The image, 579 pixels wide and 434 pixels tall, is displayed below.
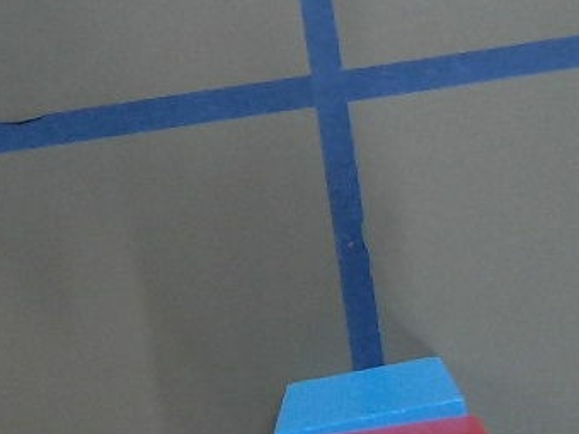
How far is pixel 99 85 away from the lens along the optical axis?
9.72 inches

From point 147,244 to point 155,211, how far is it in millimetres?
10

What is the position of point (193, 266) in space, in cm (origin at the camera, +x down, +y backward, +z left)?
(1.5, -24.9, 2.9)

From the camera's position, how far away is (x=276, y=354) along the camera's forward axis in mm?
249

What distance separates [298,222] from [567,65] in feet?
0.315

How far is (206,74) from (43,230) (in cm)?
7.0

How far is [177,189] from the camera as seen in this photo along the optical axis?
0.812 feet

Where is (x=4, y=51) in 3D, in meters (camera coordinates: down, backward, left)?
(-0.051, -0.248, 0.088)

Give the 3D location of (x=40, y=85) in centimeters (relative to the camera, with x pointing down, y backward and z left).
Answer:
(-4.1, -24.8, 7.7)

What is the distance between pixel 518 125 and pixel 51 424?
17.1cm

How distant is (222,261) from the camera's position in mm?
248

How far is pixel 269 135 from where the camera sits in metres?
0.244

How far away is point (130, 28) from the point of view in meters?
0.245

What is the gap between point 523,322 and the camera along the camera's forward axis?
242 millimetres

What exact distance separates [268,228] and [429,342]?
61 millimetres

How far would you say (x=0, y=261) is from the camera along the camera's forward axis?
0.253 m

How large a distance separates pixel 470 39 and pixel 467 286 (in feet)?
0.250

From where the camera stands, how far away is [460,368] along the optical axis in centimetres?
24.4
